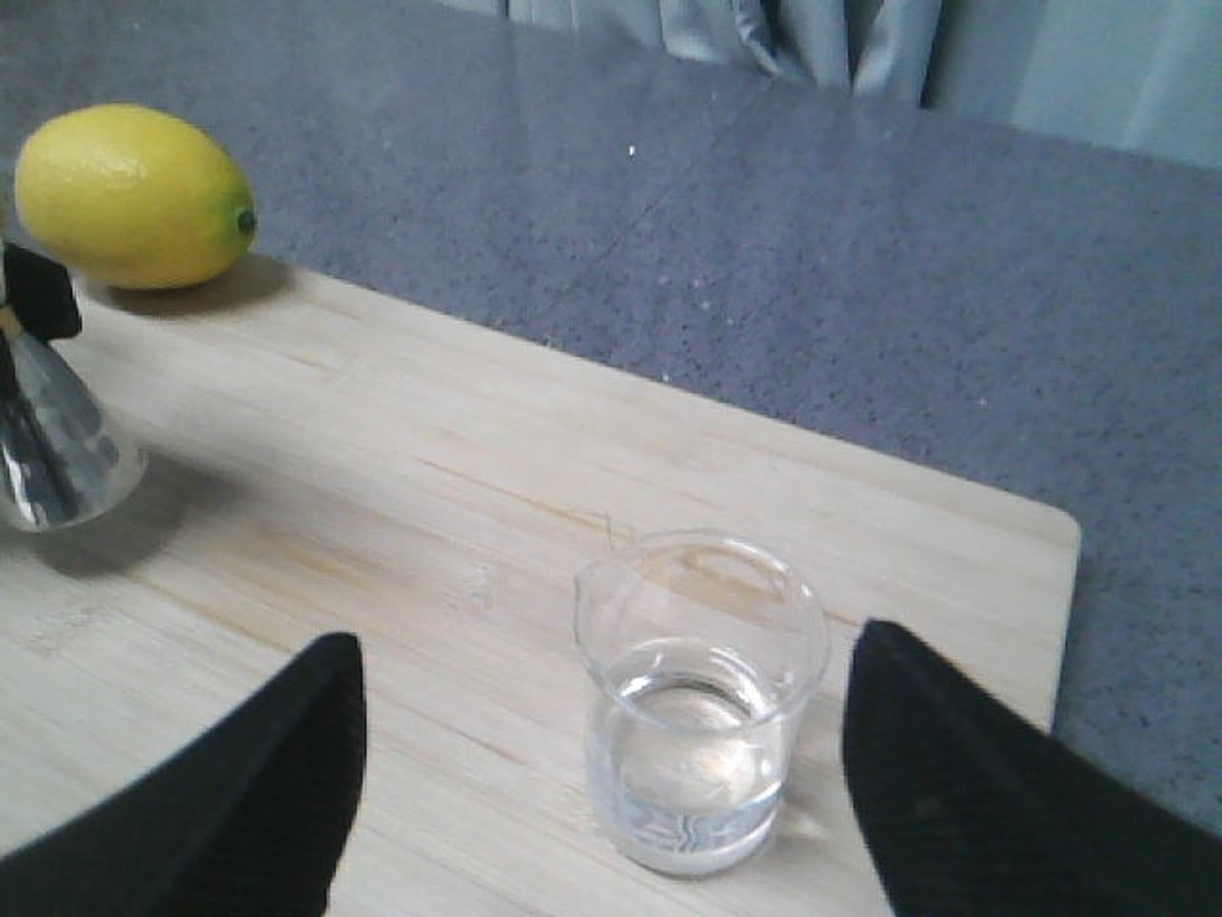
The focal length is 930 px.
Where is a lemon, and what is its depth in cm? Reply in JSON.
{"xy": [128, 191], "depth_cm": 32.1}
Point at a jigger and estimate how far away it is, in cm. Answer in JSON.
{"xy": [69, 463], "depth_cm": 24.5}
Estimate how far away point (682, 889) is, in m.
0.198
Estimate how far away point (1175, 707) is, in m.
0.256
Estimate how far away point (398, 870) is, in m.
0.201
